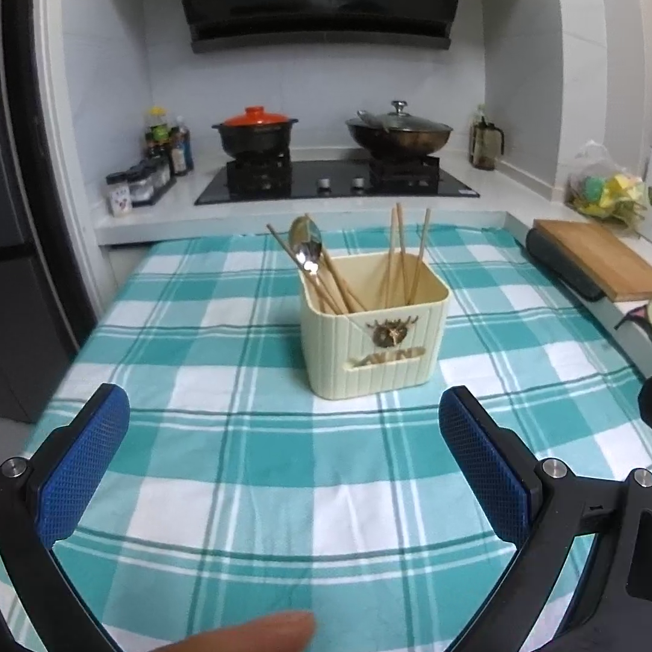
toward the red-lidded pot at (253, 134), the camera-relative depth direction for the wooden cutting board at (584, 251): farther
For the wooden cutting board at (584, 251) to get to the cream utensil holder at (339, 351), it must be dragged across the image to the left.
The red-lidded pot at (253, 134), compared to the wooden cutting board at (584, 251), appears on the left side in the image.
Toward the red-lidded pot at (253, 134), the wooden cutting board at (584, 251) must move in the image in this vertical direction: up.
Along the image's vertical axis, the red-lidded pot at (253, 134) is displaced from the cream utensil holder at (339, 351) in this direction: up.
